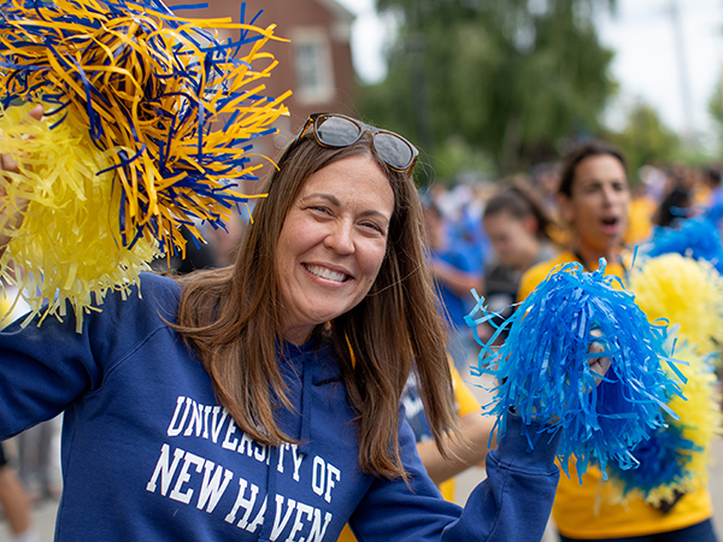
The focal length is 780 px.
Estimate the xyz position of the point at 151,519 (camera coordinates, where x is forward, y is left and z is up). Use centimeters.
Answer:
(148, 40, -47)

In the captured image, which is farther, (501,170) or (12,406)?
(501,170)

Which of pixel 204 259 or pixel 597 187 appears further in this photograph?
pixel 204 259

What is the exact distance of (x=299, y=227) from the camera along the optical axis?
5.62 ft

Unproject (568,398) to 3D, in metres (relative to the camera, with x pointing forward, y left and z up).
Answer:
(1.50, -0.40, -0.25)

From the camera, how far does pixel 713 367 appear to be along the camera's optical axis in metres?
2.57

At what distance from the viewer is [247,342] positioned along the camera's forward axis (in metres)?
1.70

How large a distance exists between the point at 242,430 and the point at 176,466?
16cm

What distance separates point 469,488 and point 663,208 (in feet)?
7.95

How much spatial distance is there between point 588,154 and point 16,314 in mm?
3718

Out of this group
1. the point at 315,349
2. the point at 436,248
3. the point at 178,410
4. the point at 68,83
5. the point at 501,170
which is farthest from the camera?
the point at 501,170

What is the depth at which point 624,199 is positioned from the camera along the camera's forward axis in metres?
3.01

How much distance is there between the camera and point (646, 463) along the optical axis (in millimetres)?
2349

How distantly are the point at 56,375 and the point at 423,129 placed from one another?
2076 cm

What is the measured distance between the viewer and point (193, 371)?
63.4 inches

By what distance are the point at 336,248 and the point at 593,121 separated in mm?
28015

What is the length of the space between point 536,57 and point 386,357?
88.1 ft

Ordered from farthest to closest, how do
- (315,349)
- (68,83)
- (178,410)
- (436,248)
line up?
(436,248) → (315,349) → (178,410) → (68,83)

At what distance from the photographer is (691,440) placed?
2.36 metres

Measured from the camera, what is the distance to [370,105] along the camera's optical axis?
27550mm

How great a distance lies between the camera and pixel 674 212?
3.72 meters

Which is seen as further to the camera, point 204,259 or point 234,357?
point 204,259

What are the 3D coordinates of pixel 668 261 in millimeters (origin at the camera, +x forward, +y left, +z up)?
(2640, -1053, 31)
